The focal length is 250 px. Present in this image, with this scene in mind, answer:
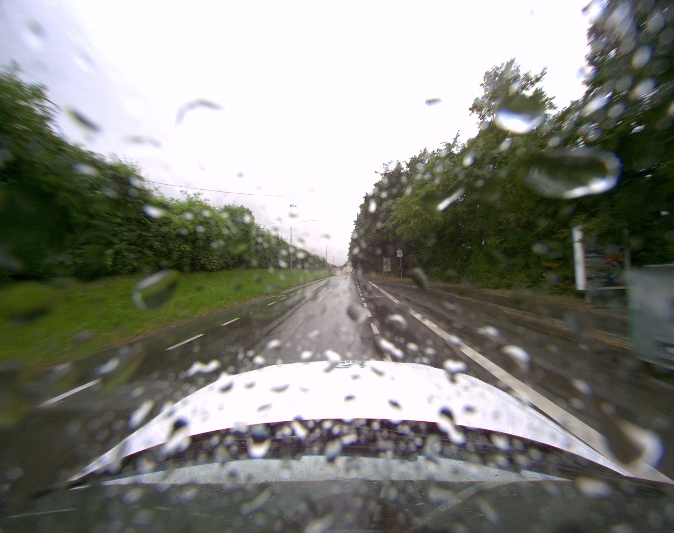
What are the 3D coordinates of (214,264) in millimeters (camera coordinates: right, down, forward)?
(-7004, -21, 13932)

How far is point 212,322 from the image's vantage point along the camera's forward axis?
9.49m

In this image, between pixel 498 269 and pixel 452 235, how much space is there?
15.8 feet

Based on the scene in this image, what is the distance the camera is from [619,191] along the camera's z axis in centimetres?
733

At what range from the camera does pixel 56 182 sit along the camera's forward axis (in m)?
5.71

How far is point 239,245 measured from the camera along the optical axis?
16.9m

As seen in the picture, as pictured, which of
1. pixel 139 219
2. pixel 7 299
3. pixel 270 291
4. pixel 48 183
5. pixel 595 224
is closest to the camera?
pixel 7 299

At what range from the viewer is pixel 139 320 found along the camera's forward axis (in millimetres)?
6497

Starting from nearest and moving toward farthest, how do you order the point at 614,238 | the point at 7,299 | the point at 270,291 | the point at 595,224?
the point at 7,299
the point at 595,224
the point at 614,238
the point at 270,291

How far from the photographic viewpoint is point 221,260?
1456cm

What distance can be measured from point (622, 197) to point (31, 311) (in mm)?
15158

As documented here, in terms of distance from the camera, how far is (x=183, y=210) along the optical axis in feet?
39.3

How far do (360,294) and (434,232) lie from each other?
6403 mm

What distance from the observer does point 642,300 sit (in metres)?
3.18

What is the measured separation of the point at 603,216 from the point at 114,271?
600 inches

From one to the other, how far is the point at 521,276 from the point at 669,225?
15.8 feet

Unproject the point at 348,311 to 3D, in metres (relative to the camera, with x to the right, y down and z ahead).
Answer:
(0.21, 1.56, 8.57)

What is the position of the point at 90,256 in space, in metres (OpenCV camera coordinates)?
(-7.32, -0.24, 7.34)

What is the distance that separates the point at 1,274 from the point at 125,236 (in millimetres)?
2717

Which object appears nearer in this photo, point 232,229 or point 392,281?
point 232,229

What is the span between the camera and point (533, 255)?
10286mm

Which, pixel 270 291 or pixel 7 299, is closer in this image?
pixel 7 299
